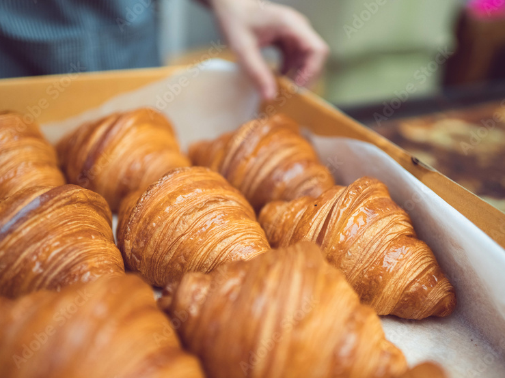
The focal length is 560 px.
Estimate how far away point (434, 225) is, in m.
0.364
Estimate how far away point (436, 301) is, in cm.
34.5
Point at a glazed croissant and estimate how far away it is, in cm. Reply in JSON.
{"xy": [279, 330], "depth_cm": 26.3}
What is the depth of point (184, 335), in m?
0.284
